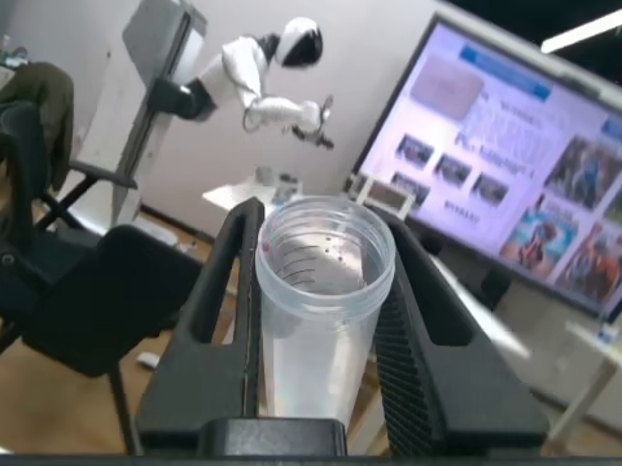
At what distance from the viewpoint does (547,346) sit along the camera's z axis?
321.2 centimetres

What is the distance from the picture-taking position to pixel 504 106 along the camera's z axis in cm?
258.0

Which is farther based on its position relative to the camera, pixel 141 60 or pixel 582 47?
pixel 582 47

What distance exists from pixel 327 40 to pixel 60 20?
1.889m

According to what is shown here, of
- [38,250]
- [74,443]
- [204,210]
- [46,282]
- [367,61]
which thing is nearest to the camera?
[46,282]

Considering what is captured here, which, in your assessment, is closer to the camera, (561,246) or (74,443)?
(74,443)

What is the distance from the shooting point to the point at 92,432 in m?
1.179

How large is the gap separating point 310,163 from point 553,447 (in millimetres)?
2337

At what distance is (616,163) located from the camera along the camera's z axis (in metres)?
2.611

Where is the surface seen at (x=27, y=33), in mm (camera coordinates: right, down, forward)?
(-2024, -1432, 2853)

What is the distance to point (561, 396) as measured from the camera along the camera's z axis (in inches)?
130.00

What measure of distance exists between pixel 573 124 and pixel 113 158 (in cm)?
254.5

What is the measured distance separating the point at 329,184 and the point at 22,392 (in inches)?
90.30

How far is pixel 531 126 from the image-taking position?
259.3cm

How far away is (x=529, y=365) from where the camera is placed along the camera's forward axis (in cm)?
324.7

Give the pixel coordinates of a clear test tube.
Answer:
(323, 324)

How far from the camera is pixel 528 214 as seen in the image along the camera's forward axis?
2694 millimetres

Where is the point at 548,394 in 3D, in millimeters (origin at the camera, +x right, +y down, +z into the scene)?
(1801, 1228, 3299)
